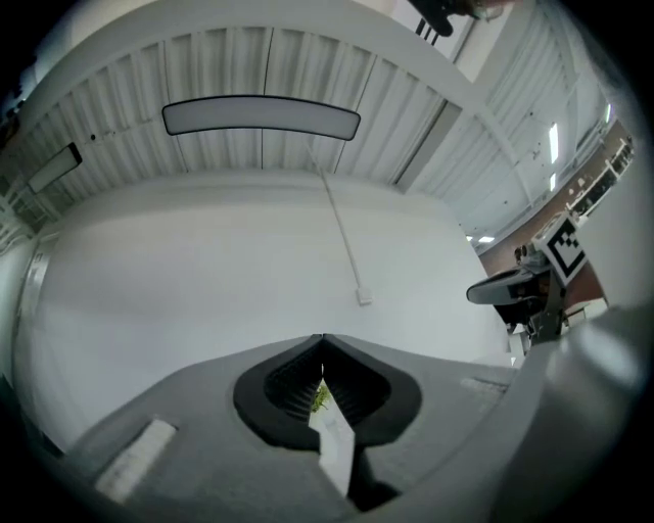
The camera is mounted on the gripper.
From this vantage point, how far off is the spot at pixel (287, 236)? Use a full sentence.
The distance from the camera to the spot at pixel (287, 236) is 0.961 meters.

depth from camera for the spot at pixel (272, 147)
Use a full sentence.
The distance from the camera to the spot at pixel (272, 147) comes out to 1.139 meters.

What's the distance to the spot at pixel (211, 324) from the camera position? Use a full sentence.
In camera coordinates, the spot at pixel (211, 324) has a depth of 0.613 meters.

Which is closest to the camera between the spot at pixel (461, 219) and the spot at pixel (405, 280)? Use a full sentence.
For the spot at pixel (461, 219) versus the spot at pixel (405, 280), closer to the camera is the spot at pixel (405, 280).

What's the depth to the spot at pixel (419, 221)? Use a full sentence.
The estimated depth of the spot at pixel (419, 221) from the camera is 1.500 meters.

